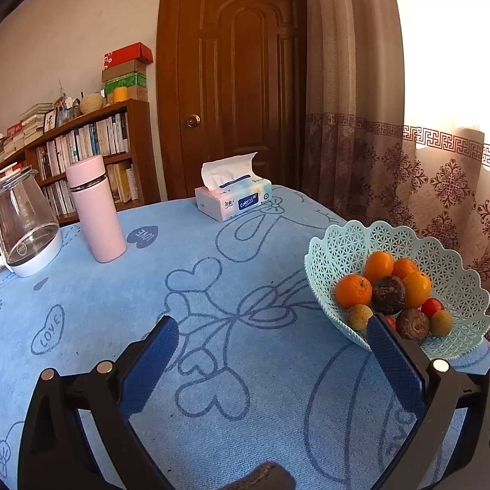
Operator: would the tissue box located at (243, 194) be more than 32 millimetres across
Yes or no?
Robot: yes
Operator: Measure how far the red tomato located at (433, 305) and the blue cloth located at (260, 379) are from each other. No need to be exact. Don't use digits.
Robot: one hundred ninety-one millimetres
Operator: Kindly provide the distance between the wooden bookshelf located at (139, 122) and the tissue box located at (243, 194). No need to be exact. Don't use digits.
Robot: nine hundred thirty-one millimetres
